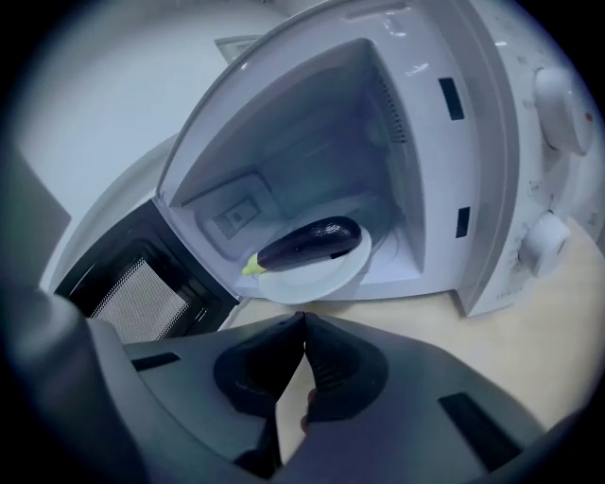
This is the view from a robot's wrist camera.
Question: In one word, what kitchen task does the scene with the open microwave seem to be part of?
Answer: Cooking

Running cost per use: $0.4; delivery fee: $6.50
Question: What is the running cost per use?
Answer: The running cost per use is $0.4.

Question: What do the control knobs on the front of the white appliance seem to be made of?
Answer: The knobs seem to be made of plastic.

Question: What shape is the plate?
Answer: Round and flat

Question: The point at <238, 308> — depth?
Answer: approx. 25.9 cm

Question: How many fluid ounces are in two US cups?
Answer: 16 fluid ounces

